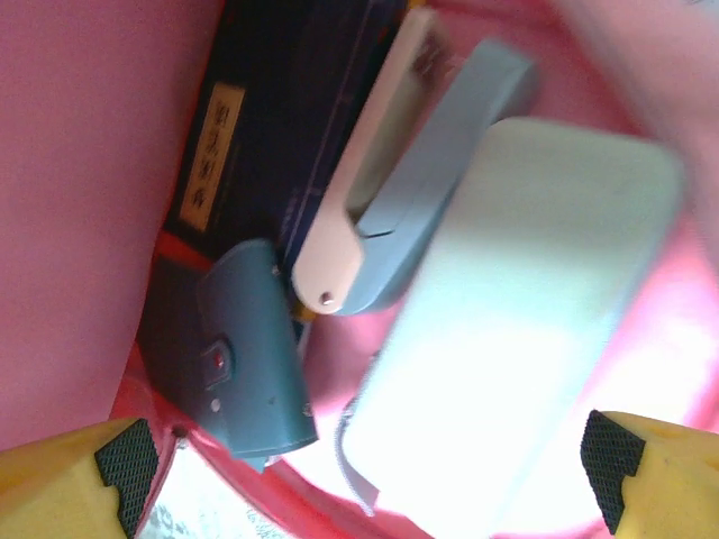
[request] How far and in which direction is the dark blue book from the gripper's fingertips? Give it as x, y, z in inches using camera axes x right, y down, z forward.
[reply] (-2.4, -4.5, 6.4)
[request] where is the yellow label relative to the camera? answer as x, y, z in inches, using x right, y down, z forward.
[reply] (-3.8, -3.0, 11.0)
